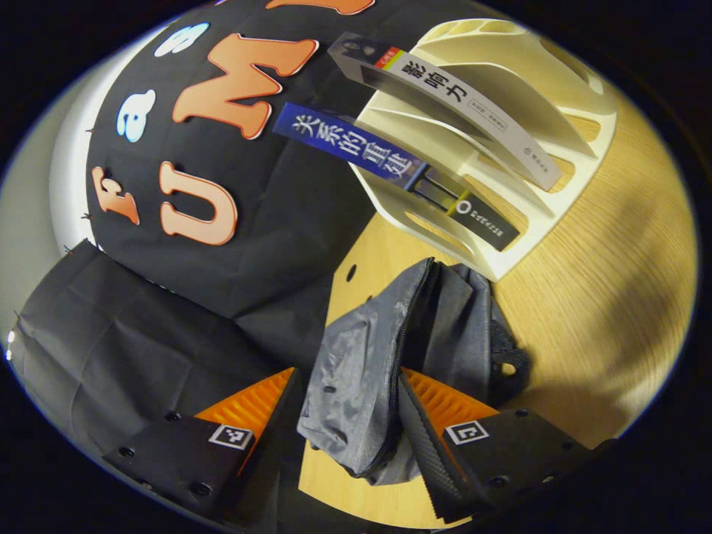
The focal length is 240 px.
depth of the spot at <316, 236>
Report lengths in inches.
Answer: Close to 28.5 in.
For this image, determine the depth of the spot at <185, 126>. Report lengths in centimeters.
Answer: 43.6 cm, roughly.
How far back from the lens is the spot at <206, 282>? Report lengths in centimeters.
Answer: It's roughly 82.9 cm from the lens.
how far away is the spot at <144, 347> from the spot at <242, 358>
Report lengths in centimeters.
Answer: My estimate is 43.4 cm.
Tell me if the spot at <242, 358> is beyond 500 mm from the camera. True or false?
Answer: True.
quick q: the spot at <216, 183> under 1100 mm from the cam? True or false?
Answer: True.
